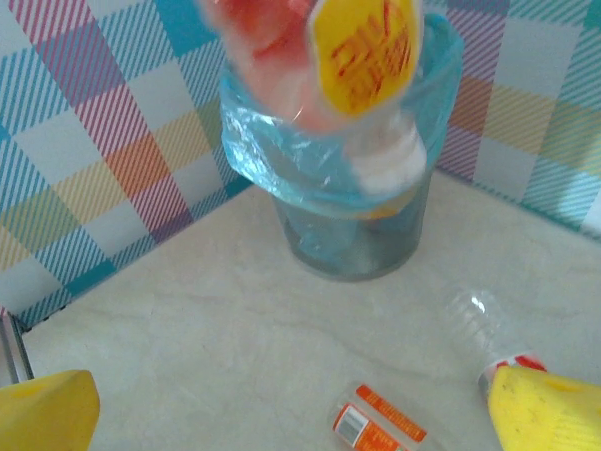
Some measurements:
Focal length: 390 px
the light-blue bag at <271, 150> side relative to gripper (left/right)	Left
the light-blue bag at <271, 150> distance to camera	0.402 m
